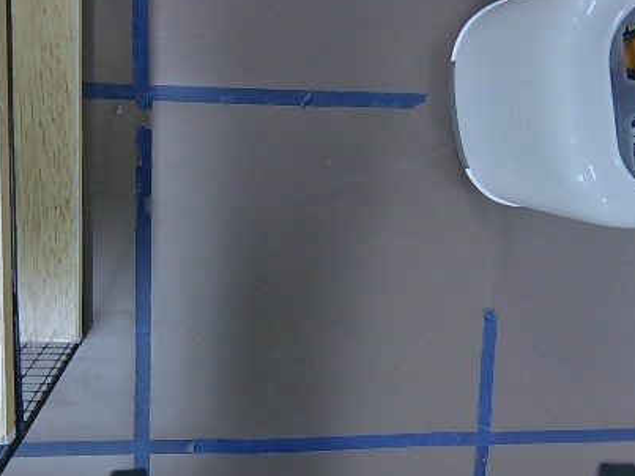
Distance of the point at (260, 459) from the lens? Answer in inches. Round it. 20 inches.
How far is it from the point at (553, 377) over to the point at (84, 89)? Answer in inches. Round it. It comes to 15 inches.
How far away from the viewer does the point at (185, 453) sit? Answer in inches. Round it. Somewhere near 20 inches.
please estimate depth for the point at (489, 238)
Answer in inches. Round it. It's roughly 20 inches from the lens.
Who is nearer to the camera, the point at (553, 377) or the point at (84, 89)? the point at (84, 89)
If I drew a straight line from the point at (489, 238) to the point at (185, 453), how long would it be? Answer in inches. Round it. It's about 10 inches.
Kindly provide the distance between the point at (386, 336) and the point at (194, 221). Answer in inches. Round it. Close to 6 inches.
